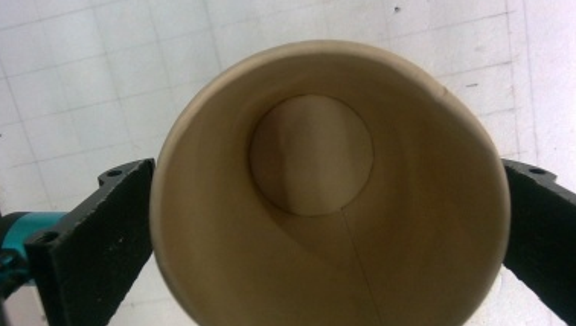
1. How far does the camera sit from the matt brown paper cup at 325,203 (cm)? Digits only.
14.7
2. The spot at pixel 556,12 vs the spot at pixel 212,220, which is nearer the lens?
spot at pixel 212,220
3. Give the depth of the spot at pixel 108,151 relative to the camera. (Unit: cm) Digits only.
14.8
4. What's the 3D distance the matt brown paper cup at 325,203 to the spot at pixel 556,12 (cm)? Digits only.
12.1
